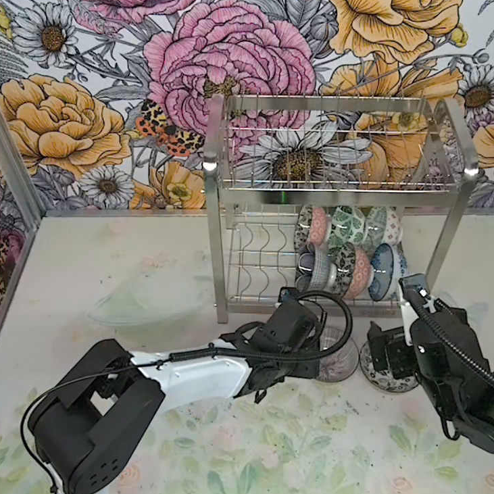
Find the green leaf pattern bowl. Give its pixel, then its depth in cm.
(346, 221), 112.8 cm
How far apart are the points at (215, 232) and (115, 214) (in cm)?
51.5
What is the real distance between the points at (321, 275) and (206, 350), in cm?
40.3
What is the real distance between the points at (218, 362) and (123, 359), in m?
0.13
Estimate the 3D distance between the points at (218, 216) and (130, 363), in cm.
34.5
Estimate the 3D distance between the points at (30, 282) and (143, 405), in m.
0.72
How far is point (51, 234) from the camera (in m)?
1.19
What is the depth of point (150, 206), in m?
1.25
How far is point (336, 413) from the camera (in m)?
0.92
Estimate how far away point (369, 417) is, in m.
0.92
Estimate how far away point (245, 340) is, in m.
0.71
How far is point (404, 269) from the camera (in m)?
0.97
